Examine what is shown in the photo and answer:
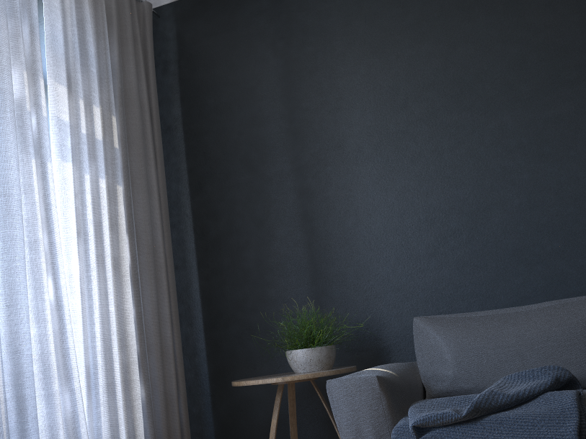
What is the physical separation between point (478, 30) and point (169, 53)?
6.01 feet

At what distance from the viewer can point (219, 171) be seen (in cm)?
373

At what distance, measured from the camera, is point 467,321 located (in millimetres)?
2856

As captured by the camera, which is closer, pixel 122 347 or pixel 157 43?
pixel 122 347

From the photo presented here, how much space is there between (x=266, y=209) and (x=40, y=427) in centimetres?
176

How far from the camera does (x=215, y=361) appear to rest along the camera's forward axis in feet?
11.7

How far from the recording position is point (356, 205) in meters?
3.44

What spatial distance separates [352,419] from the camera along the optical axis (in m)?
2.37

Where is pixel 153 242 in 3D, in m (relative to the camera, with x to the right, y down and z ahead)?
(-0.71, 0.12, 3.26)

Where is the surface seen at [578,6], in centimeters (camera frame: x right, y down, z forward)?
(141, -106, 324)

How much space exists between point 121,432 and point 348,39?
2.36 m

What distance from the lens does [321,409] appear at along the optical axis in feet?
10.9

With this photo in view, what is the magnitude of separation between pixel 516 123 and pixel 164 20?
2.21 m

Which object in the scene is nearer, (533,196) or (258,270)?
(533,196)

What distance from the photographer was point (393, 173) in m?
3.40

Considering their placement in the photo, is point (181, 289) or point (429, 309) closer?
point (429, 309)

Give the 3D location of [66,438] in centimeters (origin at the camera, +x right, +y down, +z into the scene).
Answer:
(-84, 82, 234)

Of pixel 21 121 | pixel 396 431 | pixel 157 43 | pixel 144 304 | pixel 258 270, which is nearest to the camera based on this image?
pixel 396 431

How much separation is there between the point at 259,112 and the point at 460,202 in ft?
4.10

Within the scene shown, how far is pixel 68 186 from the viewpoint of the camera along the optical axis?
269 cm

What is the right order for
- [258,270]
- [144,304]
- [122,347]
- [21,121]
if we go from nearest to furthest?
[21,121], [122,347], [144,304], [258,270]

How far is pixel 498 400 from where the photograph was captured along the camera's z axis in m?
2.26

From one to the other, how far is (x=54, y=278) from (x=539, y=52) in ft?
8.34
